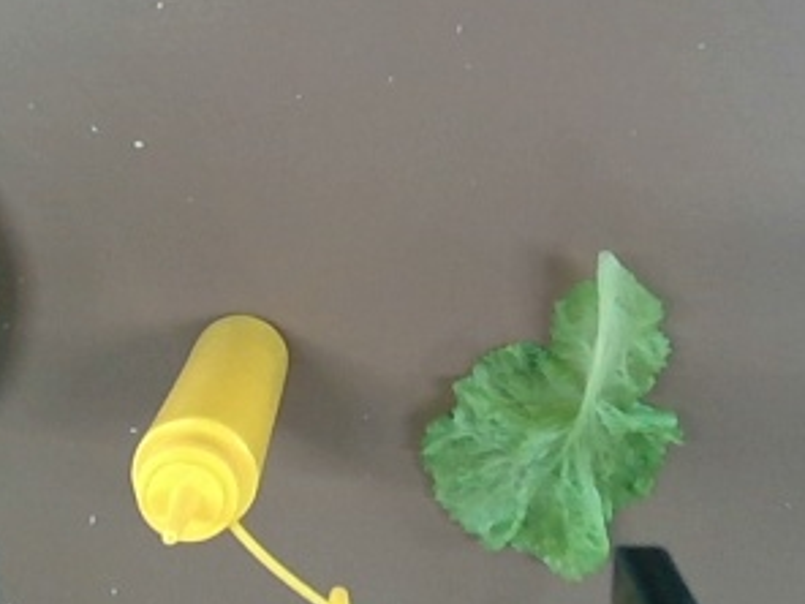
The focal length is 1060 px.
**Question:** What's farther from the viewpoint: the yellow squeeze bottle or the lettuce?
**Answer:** lettuce

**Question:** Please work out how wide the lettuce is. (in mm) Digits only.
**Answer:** 138

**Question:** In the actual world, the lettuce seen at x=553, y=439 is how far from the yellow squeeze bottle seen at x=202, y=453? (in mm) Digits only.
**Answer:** 197

